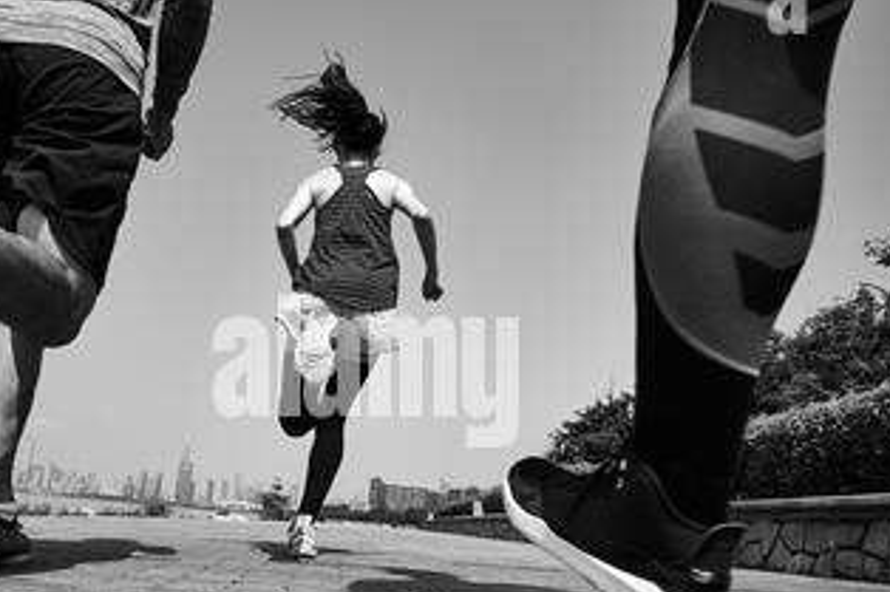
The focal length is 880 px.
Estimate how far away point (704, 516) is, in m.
1.207
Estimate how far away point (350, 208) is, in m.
2.956
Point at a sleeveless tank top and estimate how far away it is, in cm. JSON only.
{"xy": [352, 250], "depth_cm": 291.1}
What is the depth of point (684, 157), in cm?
121.0
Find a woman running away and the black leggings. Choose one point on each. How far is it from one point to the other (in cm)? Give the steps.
Woman running away: pixel (341, 276), depth ≈ 287.0 cm
Black leggings: pixel (324, 434), depth ≈ 281.8 cm
Difference in the image plane ≈ 52.1 cm
Depth difference = 287.0 − 281.8 = 5.2 cm
Total distance = √(difference in the image plane² + depth difference²) = √(52.1² + 5.2²) = 52.4 cm
